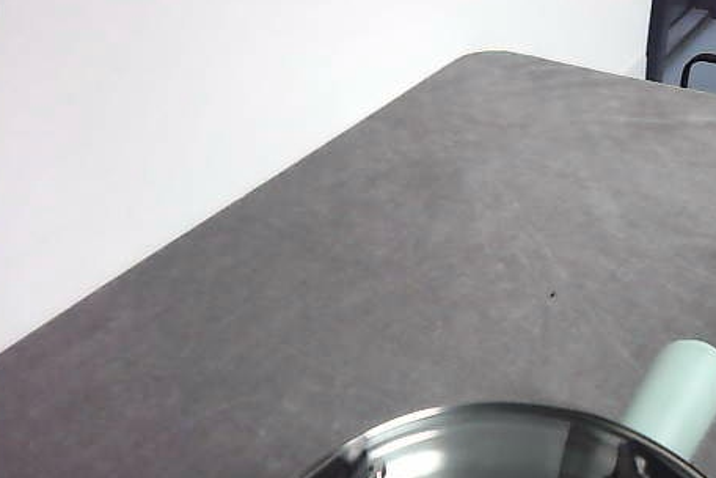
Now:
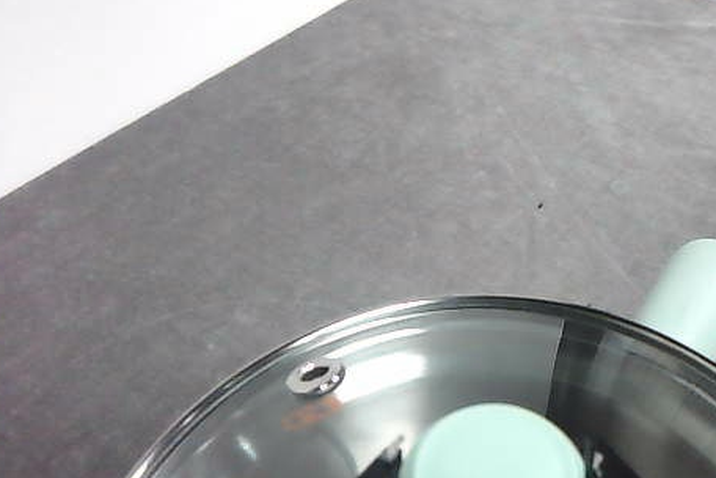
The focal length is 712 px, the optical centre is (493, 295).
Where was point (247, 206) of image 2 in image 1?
[292, 303]
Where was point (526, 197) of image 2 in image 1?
[540, 287]
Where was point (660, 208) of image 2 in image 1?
[662, 294]
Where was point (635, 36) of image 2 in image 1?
[638, 133]
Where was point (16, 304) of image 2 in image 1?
[93, 398]
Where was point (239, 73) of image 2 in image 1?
[283, 180]
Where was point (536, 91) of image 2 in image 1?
[548, 188]
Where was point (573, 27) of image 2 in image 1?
[582, 126]
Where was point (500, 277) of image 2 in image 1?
[516, 363]
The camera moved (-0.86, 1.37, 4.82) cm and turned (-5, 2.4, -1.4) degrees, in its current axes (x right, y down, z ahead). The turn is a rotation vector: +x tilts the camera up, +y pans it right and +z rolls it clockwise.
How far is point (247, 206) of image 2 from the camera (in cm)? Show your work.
In image 1: (292, 303)
Lens distortion: small
With the camera's turn undone = (292, 303) rotated by (5, -2.4, 1.4) degrees = (259, 235)
Shift in y = 235 - 206 = 29 px
Pixels from centre = 235 - 295 = -60 px
Depth = (focal length * move down - pixels from centre * move ahead) / shift = (712 * 1.37 - (-60) * 4.82) / 29 = (975.44 - (-289.2)) / 29 = 1264.64 / 29 = 43.6 cm
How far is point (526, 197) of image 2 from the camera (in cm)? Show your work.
In image 1: (540, 287)
Lens distortion: small
With the camera's turn undone = (540, 287) rotated by (5, -2.4, 1.4) degrees = (511, 226)
Shift in y = 226 - 197 = 29 px
Pixels from centre = 226 - 295 = -69 px
Depth = (focal length * move down - pixels from centre * move ahead) / shift = (712 * 1.37 - (-69) * 4.82) / 29 = (975.44 - (-332.58)) / 29 = 1308.02 / 29 = 45.1 cm
